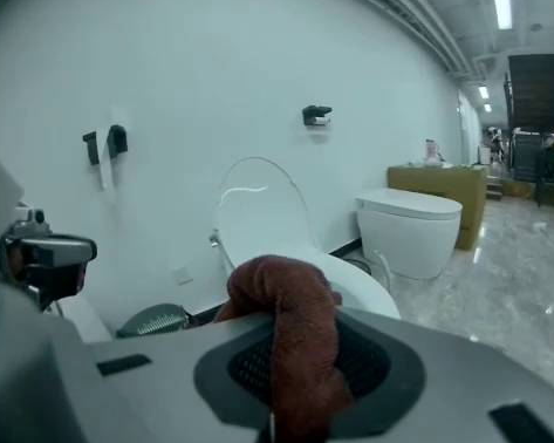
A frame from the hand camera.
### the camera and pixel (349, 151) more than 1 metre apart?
yes

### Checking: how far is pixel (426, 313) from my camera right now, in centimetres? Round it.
64 centimetres

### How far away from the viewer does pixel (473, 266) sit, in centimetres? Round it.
74 centimetres

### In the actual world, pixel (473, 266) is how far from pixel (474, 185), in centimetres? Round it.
59 centimetres

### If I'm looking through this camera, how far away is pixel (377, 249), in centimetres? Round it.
110 centimetres

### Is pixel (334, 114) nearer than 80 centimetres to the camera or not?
no

